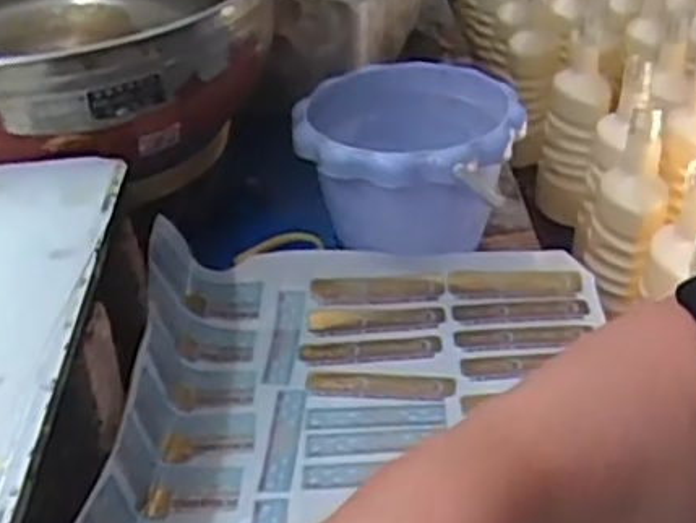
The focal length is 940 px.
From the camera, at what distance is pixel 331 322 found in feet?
2.074

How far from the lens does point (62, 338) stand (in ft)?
1.406

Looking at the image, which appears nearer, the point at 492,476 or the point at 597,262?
the point at 492,476

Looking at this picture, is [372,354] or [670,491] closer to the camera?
[670,491]

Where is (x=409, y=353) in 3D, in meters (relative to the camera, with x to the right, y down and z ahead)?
(0.040, 0.060, 0.610)

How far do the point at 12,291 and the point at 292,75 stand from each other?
1.525ft

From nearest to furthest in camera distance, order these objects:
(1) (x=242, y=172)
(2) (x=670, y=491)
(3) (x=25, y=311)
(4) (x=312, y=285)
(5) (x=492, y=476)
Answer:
1. (5) (x=492, y=476)
2. (2) (x=670, y=491)
3. (3) (x=25, y=311)
4. (4) (x=312, y=285)
5. (1) (x=242, y=172)

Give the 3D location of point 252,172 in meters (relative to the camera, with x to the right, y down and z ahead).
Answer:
(-0.078, -0.073, 0.777)

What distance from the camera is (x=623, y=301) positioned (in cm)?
94.9

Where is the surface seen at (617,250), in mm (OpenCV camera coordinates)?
(269, -11, 927)

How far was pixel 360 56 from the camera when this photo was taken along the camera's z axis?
2.817 ft

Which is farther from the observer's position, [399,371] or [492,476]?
[399,371]

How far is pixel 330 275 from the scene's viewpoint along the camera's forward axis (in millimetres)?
654

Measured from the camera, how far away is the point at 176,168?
2.068ft

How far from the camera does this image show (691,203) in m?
0.788

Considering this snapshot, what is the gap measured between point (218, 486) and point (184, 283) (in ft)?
0.545

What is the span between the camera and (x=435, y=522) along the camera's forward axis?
23.6 cm

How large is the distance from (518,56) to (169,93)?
79.4 cm

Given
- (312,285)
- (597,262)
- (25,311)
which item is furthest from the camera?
(597,262)

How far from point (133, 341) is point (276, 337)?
0.418ft

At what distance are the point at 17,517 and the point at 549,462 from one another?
203 millimetres

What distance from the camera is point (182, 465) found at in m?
0.536

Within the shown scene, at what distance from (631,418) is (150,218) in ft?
1.315
